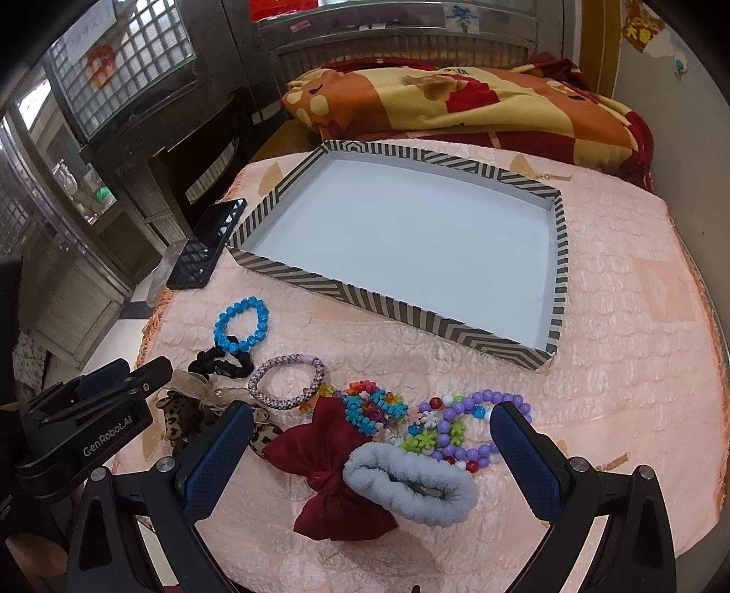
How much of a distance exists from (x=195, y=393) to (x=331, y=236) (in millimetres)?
212

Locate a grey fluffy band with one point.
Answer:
(411,484)

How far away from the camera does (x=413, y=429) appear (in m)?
0.190

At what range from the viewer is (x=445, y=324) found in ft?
0.665

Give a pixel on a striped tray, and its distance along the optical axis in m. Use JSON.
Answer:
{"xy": [393, 307], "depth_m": 0.215}

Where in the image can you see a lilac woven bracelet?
(286, 381)

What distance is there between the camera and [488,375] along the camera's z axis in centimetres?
20.7

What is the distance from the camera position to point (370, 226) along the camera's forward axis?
0.296 m

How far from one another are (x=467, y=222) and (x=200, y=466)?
31.2cm

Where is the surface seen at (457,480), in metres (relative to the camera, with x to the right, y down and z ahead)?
(0.051, 0.089, 0.136)

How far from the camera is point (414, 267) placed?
0.862 feet

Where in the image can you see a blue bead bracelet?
[242, 324]

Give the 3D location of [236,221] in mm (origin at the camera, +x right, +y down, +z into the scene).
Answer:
(-184, -142, 344)

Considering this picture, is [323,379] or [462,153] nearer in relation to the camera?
[323,379]

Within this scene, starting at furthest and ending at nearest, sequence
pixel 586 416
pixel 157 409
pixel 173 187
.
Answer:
pixel 173 187 > pixel 157 409 > pixel 586 416

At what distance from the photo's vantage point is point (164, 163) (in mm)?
314

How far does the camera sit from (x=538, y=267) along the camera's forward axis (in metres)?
0.245

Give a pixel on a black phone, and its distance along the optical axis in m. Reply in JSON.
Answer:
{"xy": [208, 242], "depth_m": 0.324}

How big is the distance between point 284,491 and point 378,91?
1.585 feet

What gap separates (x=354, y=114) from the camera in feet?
1.068

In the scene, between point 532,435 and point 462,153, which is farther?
point 462,153

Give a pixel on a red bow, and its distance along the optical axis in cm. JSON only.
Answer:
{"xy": [333, 461], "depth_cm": 17.4}

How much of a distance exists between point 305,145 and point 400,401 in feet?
1.631
